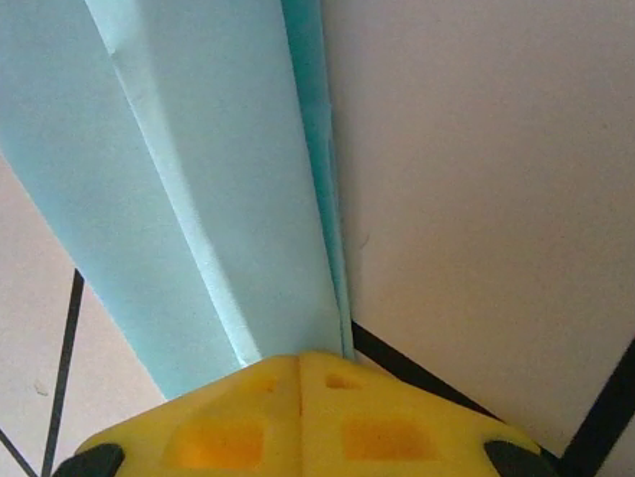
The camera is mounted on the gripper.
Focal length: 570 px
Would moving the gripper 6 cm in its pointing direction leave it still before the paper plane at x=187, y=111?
Nope

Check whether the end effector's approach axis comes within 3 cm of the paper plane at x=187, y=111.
Nope

